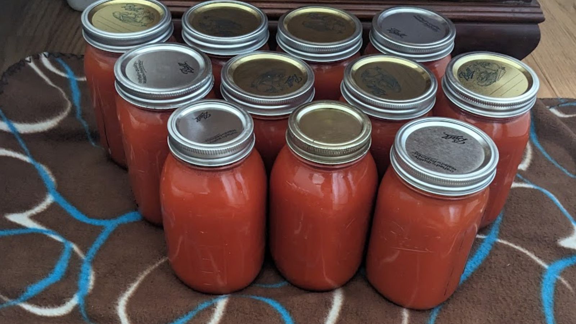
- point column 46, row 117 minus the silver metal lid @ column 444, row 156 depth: 25.7 cm
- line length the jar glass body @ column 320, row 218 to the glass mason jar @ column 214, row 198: 9.6 cm
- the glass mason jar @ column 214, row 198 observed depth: 78.3 cm
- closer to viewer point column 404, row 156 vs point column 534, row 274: point column 404, row 156
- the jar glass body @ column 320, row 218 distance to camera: 80.2 cm
